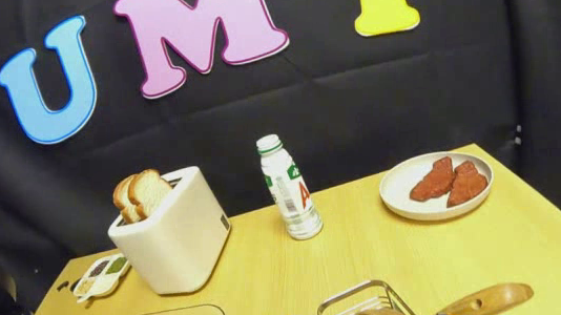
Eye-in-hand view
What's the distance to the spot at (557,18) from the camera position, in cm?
Roughly 54.1 cm.
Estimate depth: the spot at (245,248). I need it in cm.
Roughly 60.7 cm.
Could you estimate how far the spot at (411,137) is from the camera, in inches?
Roughly 31.2 in.
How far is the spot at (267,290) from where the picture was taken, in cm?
Roughly 47.3 cm.
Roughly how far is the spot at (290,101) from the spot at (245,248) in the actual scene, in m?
Roughly 0.375 m.
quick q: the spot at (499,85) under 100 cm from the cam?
Yes.
